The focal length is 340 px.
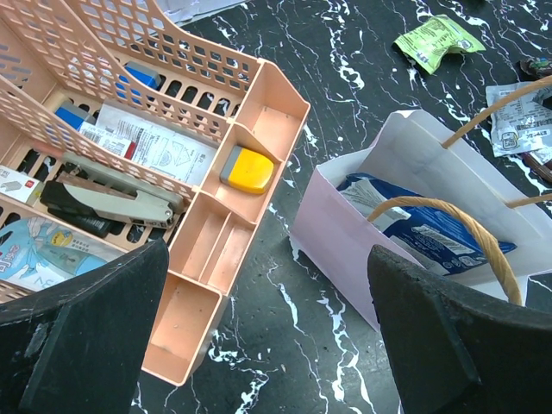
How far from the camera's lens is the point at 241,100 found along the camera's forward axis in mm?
446

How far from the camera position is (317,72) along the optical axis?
1.536ft

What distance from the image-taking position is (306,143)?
0.439 meters

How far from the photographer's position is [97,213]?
37.4 centimetres

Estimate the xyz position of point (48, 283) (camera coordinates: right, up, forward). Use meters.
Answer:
(-0.228, -0.076, 0.345)

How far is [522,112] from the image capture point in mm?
425

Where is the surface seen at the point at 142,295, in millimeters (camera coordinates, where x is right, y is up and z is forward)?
(-46, -31, 122)

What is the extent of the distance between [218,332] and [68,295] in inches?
12.32

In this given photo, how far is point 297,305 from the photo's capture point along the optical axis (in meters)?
0.386

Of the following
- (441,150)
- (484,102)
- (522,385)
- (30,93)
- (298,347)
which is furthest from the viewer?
(484,102)

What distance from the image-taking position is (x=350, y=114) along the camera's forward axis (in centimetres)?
45.2

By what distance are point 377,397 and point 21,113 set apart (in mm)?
468

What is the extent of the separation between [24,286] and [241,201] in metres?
0.243

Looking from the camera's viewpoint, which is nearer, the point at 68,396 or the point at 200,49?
the point at 68,396

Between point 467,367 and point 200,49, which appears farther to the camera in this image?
point 200,49

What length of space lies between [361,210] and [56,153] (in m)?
0.368

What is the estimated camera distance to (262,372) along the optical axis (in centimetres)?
36.6
